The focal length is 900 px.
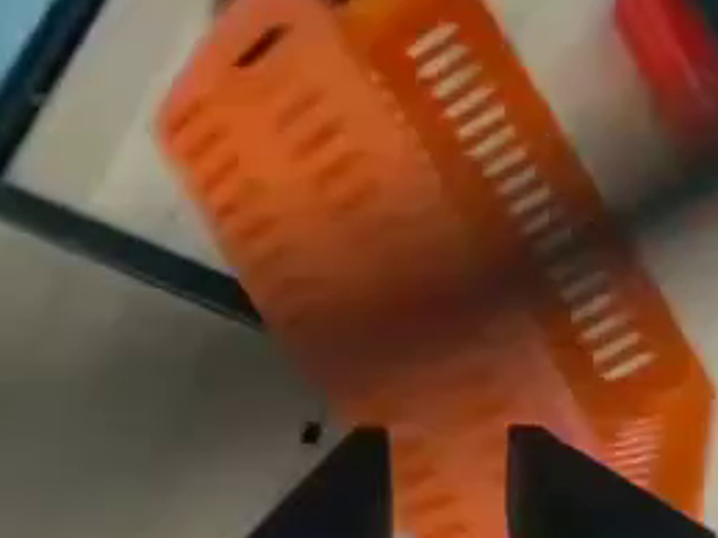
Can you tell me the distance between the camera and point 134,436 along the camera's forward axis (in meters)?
0.305

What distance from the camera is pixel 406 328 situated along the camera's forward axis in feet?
0.634

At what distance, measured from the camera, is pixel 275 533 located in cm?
7.6

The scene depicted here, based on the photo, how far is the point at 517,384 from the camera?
18.6 cm

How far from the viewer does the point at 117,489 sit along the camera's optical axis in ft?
0.980

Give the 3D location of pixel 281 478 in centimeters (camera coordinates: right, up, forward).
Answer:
(-2.6, -7.1, 30.3)

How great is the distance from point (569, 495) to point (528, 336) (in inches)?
3.88

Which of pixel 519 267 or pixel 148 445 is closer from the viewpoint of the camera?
pixel 519 267

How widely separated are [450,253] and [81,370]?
0.579ft

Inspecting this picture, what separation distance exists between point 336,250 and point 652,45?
403 millimetres

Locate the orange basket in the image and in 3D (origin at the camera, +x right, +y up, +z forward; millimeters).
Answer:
(428,239), at (14, 6, 185)

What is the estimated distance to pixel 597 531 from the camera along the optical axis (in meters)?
0.077

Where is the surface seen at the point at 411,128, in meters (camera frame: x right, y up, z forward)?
(0.011, 0.028, 0.181)

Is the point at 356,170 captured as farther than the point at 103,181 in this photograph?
No

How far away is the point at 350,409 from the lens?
0.687ft

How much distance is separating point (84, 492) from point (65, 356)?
0.156ft

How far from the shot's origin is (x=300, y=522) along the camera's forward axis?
0.078m

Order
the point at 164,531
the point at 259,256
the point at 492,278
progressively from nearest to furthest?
the point at 492,278 → the point at 259,256 → the point at 164,531
